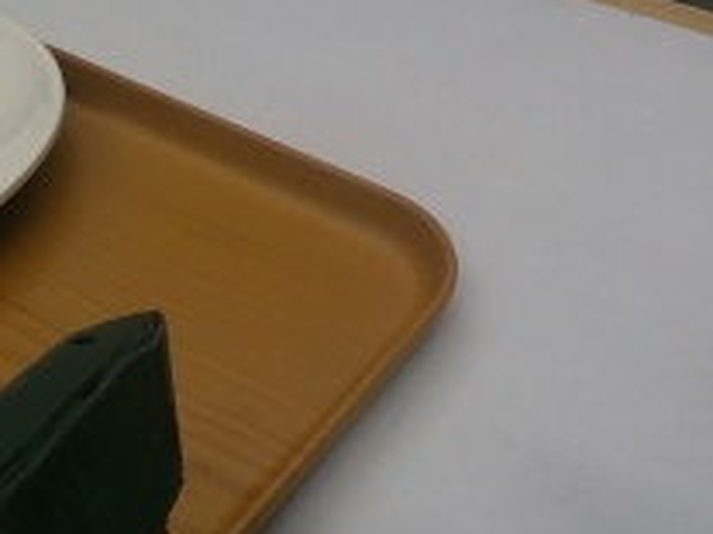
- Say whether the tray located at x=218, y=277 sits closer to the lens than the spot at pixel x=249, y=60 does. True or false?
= true
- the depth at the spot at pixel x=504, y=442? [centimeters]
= 17.1
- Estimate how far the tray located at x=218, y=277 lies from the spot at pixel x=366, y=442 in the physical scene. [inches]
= 2.5
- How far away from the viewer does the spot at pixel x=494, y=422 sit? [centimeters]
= 17.6
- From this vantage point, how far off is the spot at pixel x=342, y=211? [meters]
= 0.223
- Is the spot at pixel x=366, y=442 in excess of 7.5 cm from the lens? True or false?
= true
